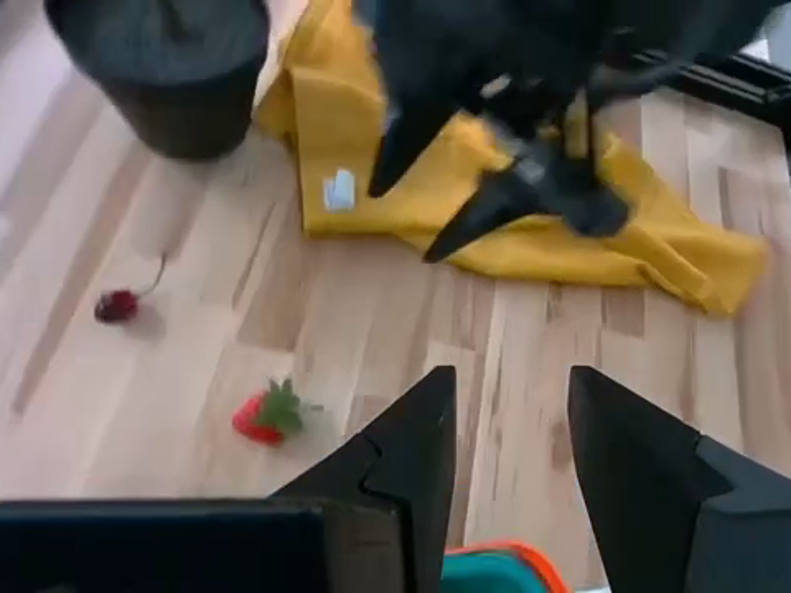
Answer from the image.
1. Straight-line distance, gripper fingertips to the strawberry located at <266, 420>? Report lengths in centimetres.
24 centimeters.
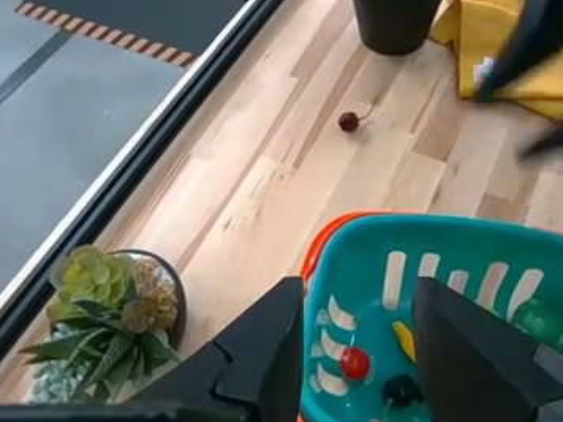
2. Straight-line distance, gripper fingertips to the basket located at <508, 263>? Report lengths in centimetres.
32 centimeters.
